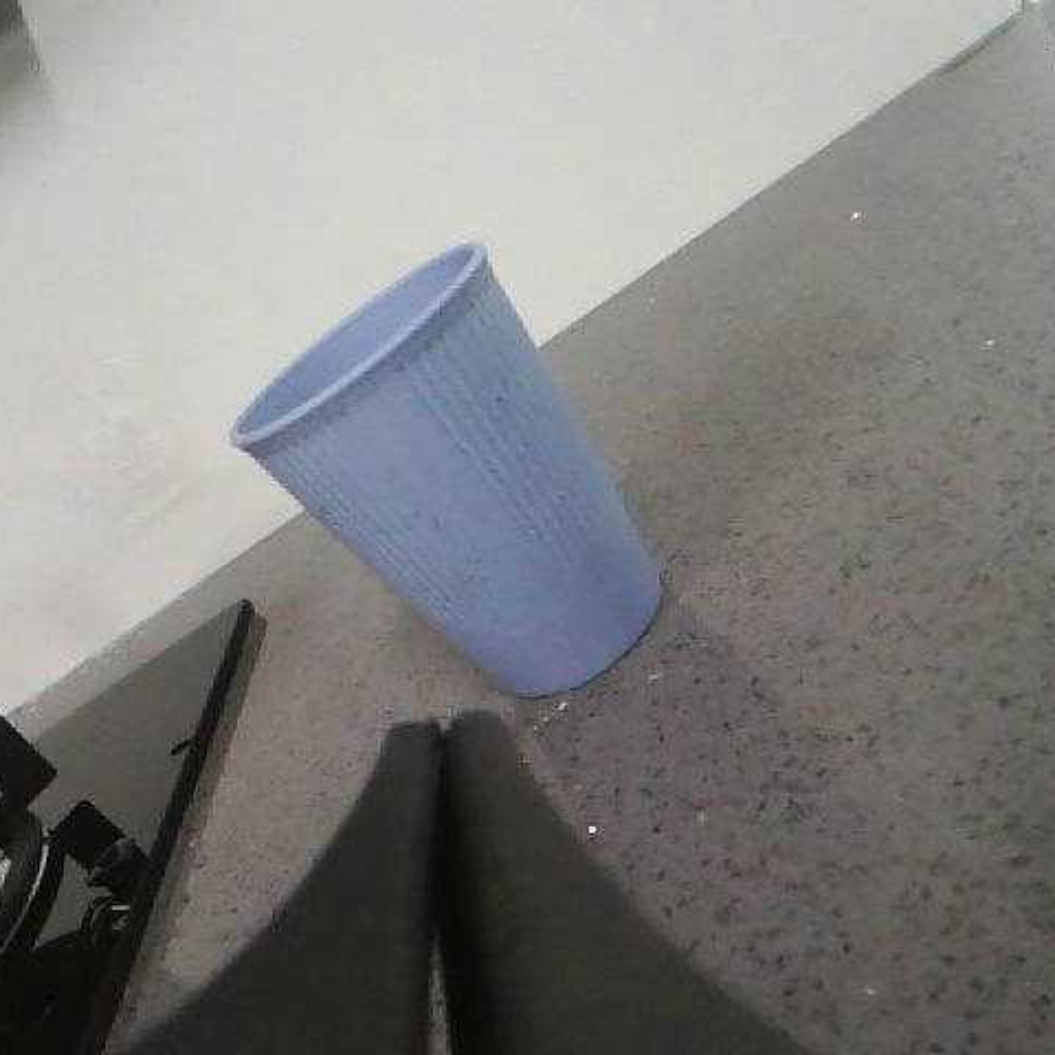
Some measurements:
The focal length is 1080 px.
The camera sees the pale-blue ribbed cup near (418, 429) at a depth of 25.1 cm.
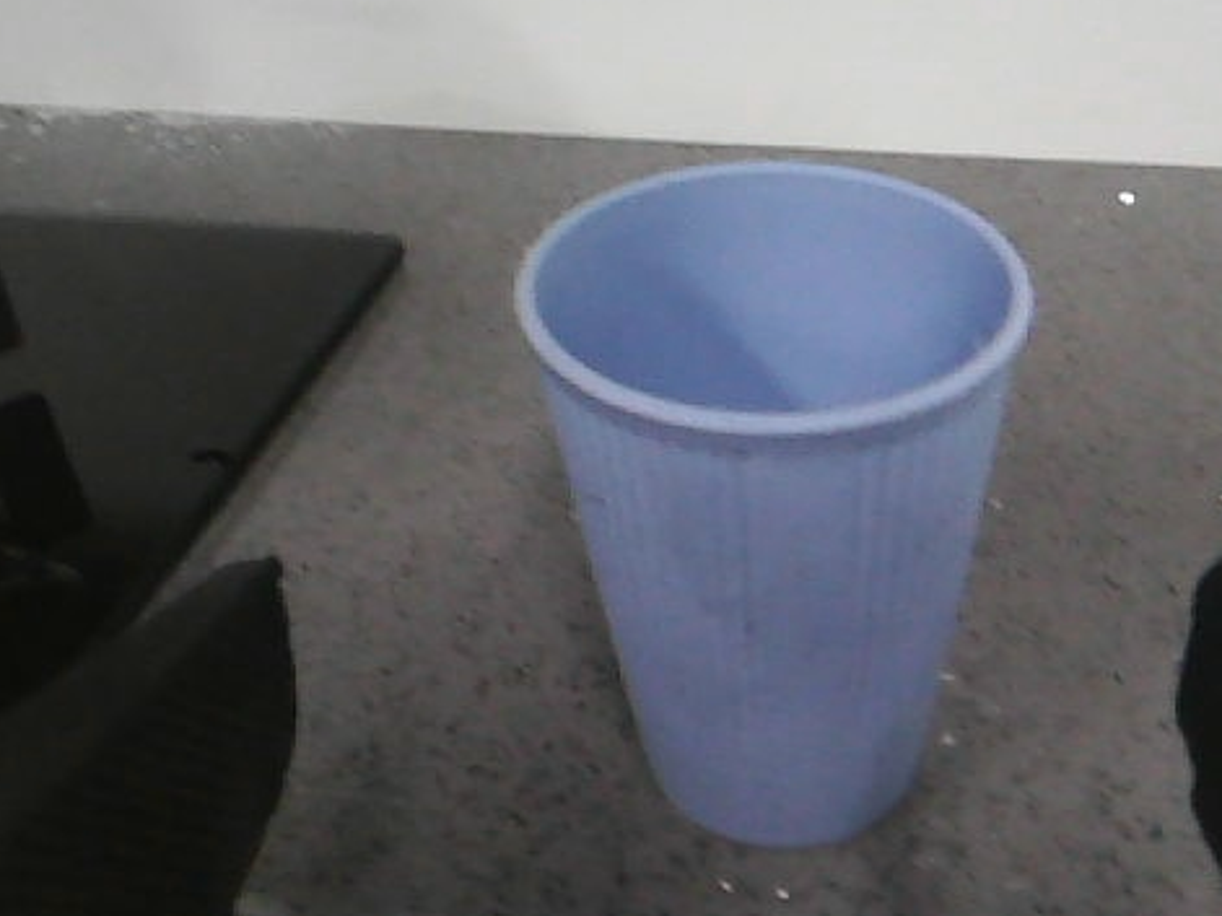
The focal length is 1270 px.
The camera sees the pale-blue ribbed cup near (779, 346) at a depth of 24.0 cm.
